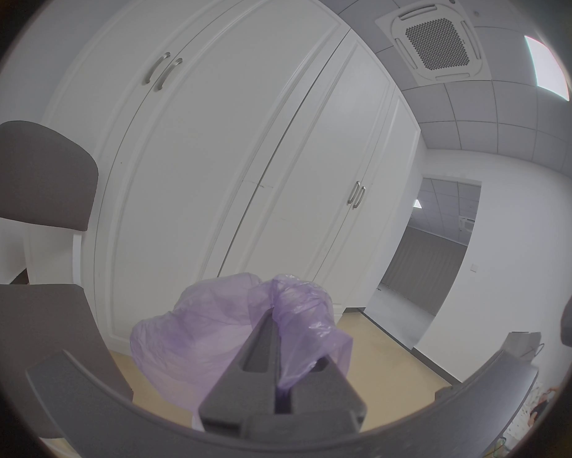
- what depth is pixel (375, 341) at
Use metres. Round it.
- 1.50 m
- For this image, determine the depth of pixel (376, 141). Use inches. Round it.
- 25 in
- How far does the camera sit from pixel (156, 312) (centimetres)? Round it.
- 41 cm
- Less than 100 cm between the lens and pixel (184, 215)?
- yes
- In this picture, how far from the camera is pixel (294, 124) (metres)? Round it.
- 0.45 m
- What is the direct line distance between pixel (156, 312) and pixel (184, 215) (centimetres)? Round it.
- 37 cm
